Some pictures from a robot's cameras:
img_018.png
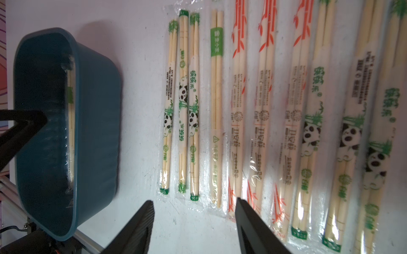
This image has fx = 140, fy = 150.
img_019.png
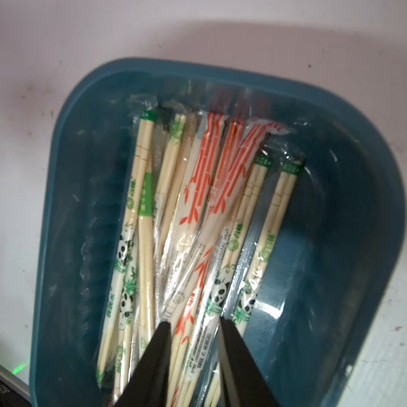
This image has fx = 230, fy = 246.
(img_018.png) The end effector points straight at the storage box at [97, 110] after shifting 124 mm left and 27 mm up.
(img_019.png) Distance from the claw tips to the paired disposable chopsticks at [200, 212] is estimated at 75 mm.
